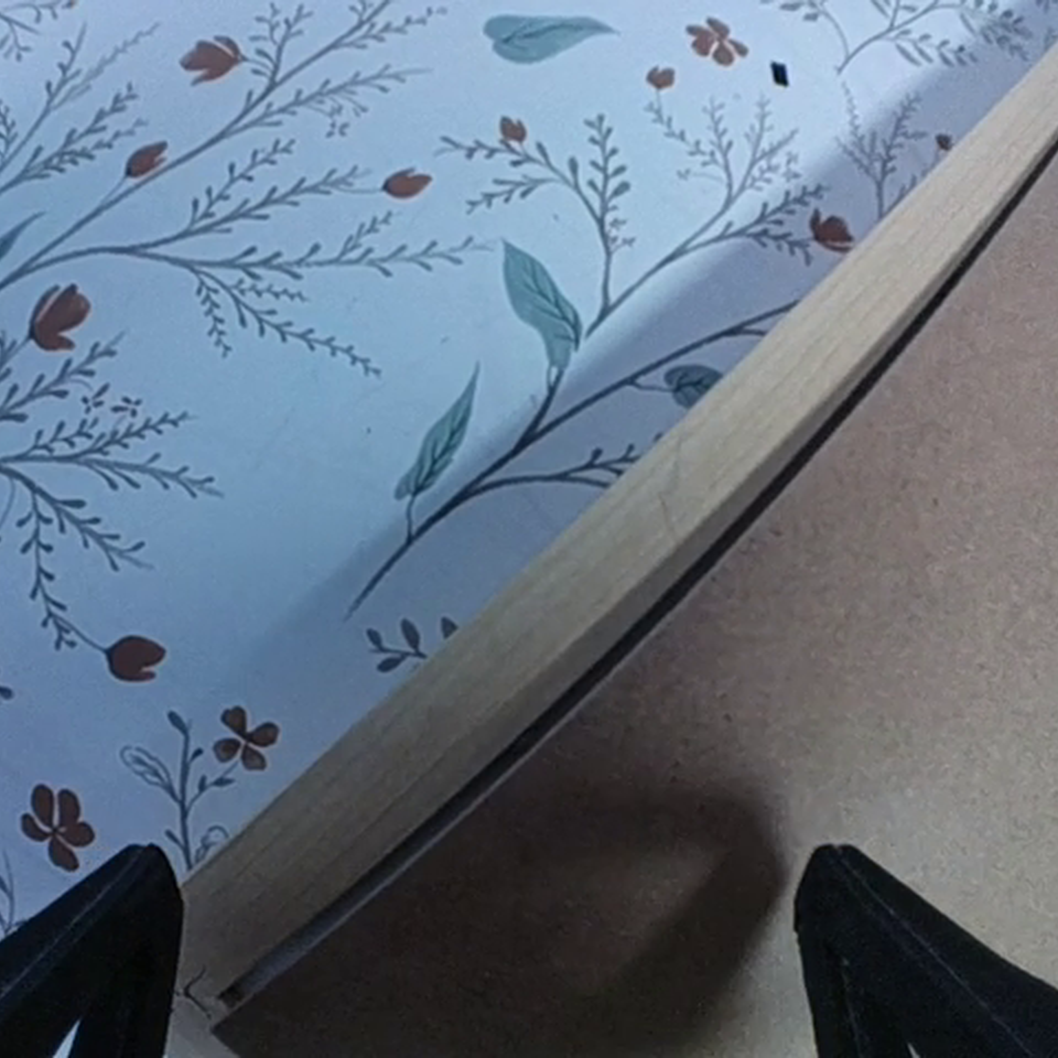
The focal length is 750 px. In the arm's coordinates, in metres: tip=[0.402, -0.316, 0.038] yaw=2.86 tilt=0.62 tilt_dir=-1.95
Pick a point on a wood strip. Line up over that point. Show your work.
Wood strip: at (671, 508)
Spot straight below the gripper: (484, 873)
Gap right in the image ~ 0.029 m
Gap up in the image ~ 0.056 m
Image right, in the arm's axes = (cos(yaw), sin(yaw)) = (cos(2.86), sin(2.86)) = (-0.961, 0.278)
Image up, in the arm's axes = (-sin(yaw), cos(yaw)) = (-0.278, -0.961)
Move = gap right * image right + gap up * image up = 0.029 * (-0.961, 0.278) + 0.056 * (-0.278, -0.961) = (-0.043, -0.046) m
Goal = tip + move = (0.402, -0.316) + (-0.043, -0.046) = (0.359, -0.362) m
Length of the move = sqrt((-0.043)**2 + (-0.046)**2) = 0.063 m
Already lined up (within 0.02 m)? 0.063 >= 0.02, so no
